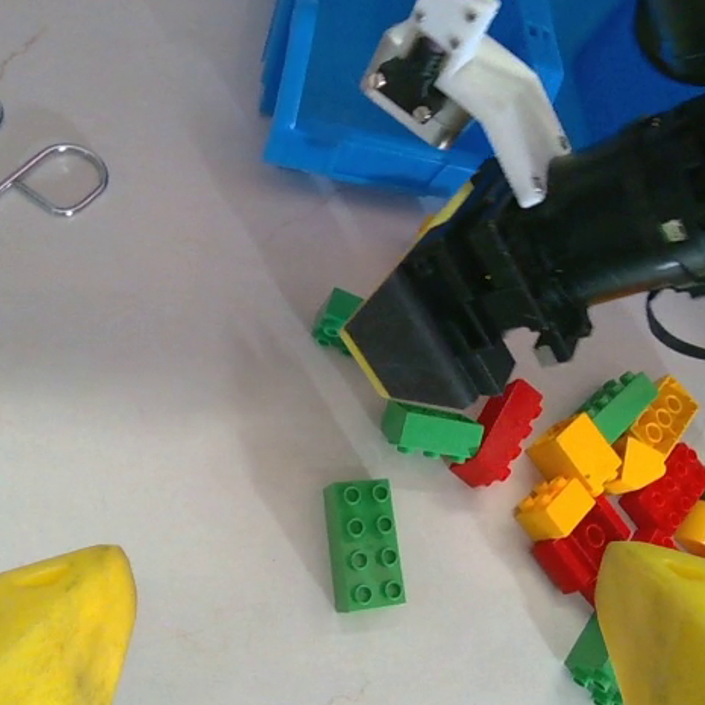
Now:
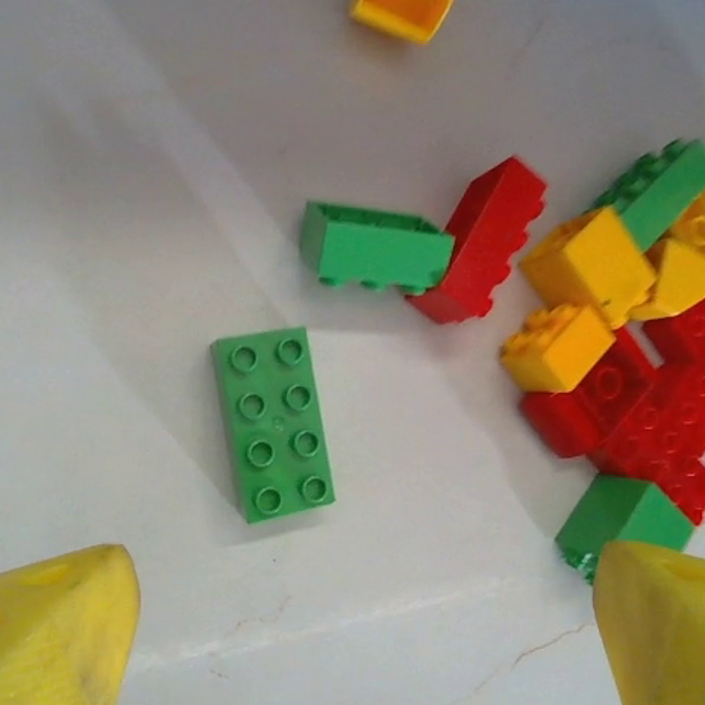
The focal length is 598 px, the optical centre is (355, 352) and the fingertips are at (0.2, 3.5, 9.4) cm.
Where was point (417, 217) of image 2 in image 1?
[459, 414]
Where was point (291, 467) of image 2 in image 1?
[378, 572]
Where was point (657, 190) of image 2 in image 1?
[617, 403]
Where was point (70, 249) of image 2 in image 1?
[241, 421]
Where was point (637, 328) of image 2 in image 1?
[614, 501]
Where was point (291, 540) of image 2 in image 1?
[372, 636]
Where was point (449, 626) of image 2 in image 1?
out of view
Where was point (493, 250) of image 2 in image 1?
[509, 436]
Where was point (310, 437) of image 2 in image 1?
[391, 553]
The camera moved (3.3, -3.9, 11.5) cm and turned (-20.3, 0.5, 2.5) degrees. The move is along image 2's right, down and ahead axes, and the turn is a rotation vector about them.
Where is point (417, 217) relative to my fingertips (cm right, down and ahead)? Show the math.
In image 1: (459, 414)
Lens distortion: small
Without the rotation = (459, 414) rotated by (20.3, -0.5, -2.5) degrees = (454, 194)
Disparity in x = 454 - 417 = 37 px
Pixels from centre = 454 - 355 = 99 px
Depth = (focal length · move right - pixels from centre · move ahead) / disparity = (598 · 3.3 - 99 · 11.5) / 37 = (1973.4 - 1138.5) / 37 = 834.9 / 37 = 22.6 cm
Right of the camera = (x - centre x) · depth / focal length = (417 - 355) · 22.6 / 598 = 2.3 cm
Down from the camera = (y - centre y) · depth / focal length = (217 - 352) · 22.6 / 598 = -5.1 cm
Offset = (right, down, depth) - fingertips = (2.3, -5.1, 22.6) - (0.2, 3.5, 9.4) = (2.1, -8.6, 13.2) cm
Is that point where the fingertips would close? no
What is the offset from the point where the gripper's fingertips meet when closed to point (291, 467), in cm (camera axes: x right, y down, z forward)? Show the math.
In image 1: (378, 572)
Lens distortion: small
Without the rotation = (378, 572) rotated by (20.3, -0.5, -2.5) degrees = (376, 350)
Disparity in y = 350 - 467 = -117 px
Pixels from centre = 350 - 352 = -2 px
Depth = (focal length · move down - pixels from centre · move ahead) / disparity = (598 · (-3.9) - (-2) · 11.5) / (-117) = (-2332.2 - (-23)) / (-117) = -2309.2 / (-117) = 19.7 cm
Right of the camera = (x - centre x) · depth / focal length = (291 - 355) · 19.7 / 598 = -2.1 cm
Down from the camera = (y - centre y) · depth / focal length = (467 - 352) · 19.7 / 598 = 3.8 cm
Offset = (right, down, depth) - fingertips = (-2.1, 3.8, 19.7) - (0.2, 3.5, 9.4) = (-2.3, 0.3, 10.3) cm
Is that point where the fingertips would close? no
